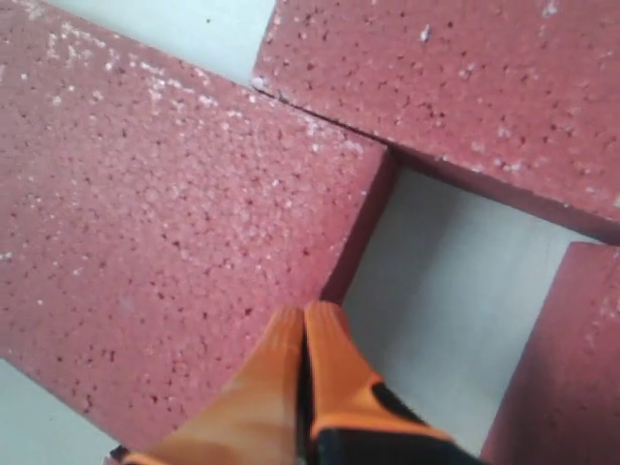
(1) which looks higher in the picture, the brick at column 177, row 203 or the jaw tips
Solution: the brick at column 177, row 203
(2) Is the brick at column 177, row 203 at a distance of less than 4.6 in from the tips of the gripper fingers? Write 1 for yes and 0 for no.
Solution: 1
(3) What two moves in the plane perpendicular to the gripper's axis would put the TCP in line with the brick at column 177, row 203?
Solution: left 1.6 in and up 0.8 in
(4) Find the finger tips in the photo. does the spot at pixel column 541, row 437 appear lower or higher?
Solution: lower
